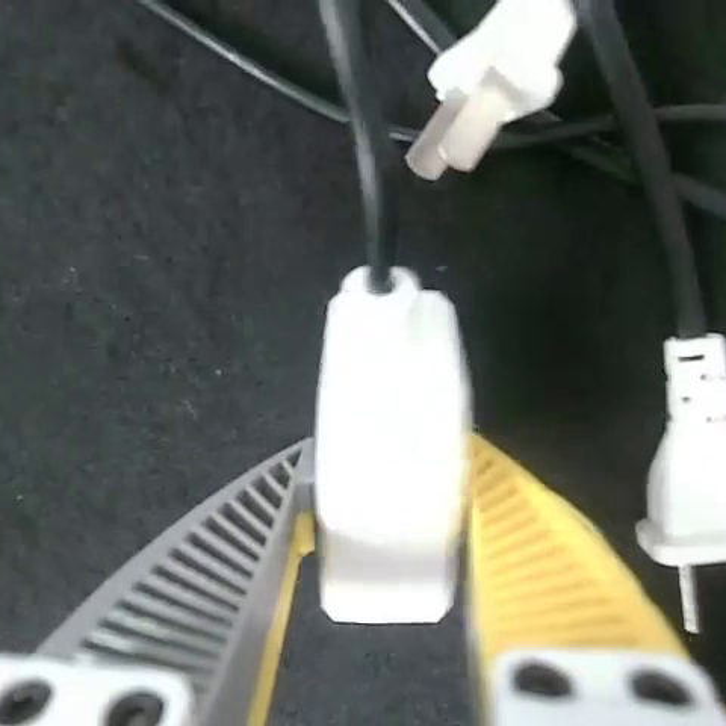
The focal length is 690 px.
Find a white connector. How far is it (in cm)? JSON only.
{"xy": [389, 437], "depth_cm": 9.9}
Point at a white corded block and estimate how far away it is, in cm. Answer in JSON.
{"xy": [392, 377], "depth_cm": 9.9}
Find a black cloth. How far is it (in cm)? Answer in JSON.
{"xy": [73, 271], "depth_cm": 14.3}
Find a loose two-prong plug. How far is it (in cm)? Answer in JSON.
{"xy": [716, 505], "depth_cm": 11.7}
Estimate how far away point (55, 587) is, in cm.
15.6
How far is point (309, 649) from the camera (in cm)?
14.9
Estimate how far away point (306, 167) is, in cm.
13.2
